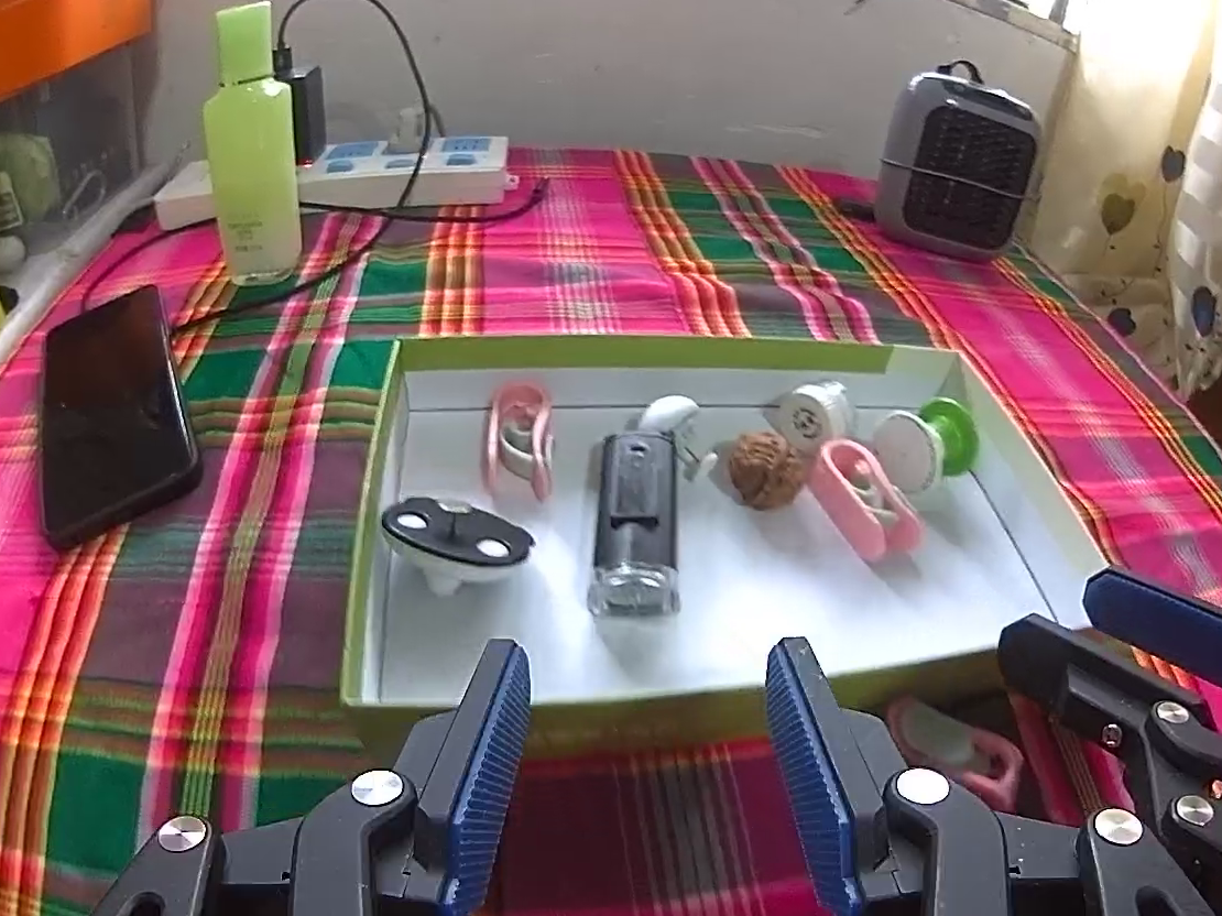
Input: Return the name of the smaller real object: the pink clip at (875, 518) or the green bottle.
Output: the pink clip
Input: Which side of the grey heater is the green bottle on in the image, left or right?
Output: left
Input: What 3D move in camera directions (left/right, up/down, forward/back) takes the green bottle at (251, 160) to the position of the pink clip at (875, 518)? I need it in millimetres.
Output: right: 282 mm; down: 176 mm; back: 40 mm
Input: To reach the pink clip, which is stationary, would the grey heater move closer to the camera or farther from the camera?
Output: closer
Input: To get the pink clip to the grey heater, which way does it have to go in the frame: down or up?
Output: up
